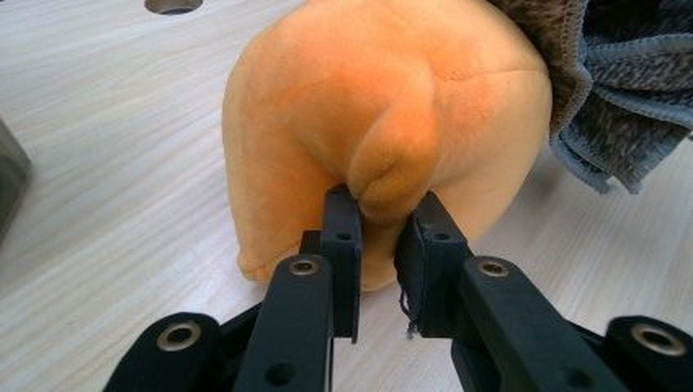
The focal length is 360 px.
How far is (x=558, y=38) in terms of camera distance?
0.354 ft

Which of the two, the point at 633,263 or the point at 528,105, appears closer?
the point at 528,105

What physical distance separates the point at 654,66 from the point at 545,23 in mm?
58

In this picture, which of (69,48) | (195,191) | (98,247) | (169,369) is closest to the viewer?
(169,369)

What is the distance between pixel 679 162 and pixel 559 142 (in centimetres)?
13.6

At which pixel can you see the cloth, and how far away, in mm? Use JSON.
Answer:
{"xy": [620, 74], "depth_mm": 140}

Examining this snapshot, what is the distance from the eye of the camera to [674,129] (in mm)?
143

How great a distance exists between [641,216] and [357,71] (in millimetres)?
217

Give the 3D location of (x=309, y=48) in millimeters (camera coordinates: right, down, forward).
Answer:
(-9, -35, 83)

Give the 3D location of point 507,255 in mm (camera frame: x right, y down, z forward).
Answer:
(84, 31, 185)

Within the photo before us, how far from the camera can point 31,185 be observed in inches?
7.36

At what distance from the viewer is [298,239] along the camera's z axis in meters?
0.111

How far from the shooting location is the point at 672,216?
209mm

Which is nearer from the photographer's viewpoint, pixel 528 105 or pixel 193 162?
pixel 528 105

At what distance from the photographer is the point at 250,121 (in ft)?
0.311

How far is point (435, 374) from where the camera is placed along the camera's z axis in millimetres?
147

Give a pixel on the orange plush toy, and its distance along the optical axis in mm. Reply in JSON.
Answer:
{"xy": [383, 131], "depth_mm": 79}

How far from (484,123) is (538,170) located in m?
0.158

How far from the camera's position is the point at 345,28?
84 millimetres
